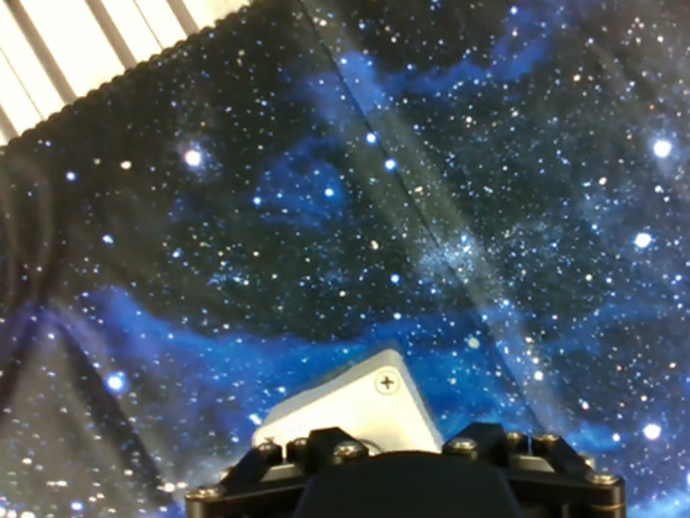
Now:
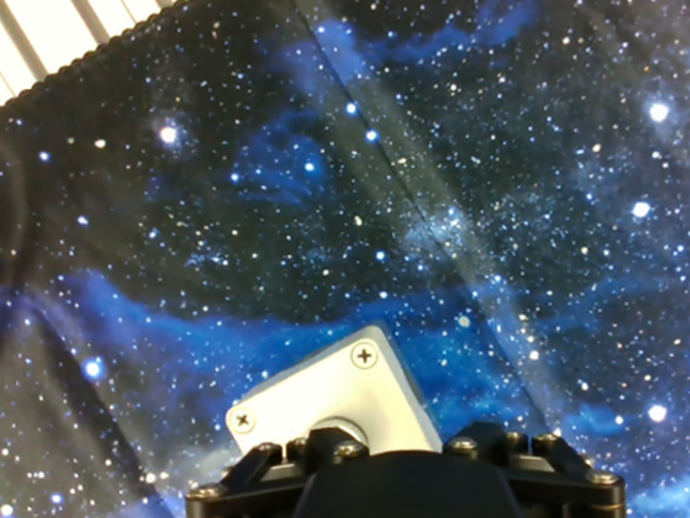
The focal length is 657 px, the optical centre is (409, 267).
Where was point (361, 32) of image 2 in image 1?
[381, 64]
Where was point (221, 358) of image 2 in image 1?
[240, 374]
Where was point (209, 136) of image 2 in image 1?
[232, 160]
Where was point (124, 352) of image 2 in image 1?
[146, 367]
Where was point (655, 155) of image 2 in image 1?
[658, 189]
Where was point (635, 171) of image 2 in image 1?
[638, 203]
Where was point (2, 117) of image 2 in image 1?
[31, 139]
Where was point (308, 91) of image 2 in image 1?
[329, 119]
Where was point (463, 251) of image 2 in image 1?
[474, 277]
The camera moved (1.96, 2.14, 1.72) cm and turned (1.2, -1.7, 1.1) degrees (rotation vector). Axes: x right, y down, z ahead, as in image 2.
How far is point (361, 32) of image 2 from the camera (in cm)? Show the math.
In image 1: (381, 64)
Lens distortion: small
With the camera's turn undone = (381, 64) rotated by (-1.2, 1.7, -1.1) degrees = (397, 80)
Disparity in y = 80 - 32 = 48 px
Pixels from centre = 80 - 267 = -187 px
Depth = (focal length × move down - pixels from centre × move ahead) / disparity = (657 × 2.14 - (-187) × 1.72) / 48 = (1405.98 - (-321.64)) / 48 = 1727.62 / 48 = 36.0 cm
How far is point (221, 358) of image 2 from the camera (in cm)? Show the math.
In image 1: (240, 374)
Lens distortion: small
With the camera's turn undone = (240, 374) rotated by (-1.2, 1.7, -1.1) degrees = (262, 390)
Disparity in x = 262 - 221 = 41 px
Pixels from centre = 262 - 409 = -147 px
Depth = (focal length × move right - pixels from centre × move ahead) / disparity = (657 × 1.96 - (-147) × 1.72) / 41 = (1287.72 - (-252.84)) / 41 = 1540.56 / 41 = 37.6 cm
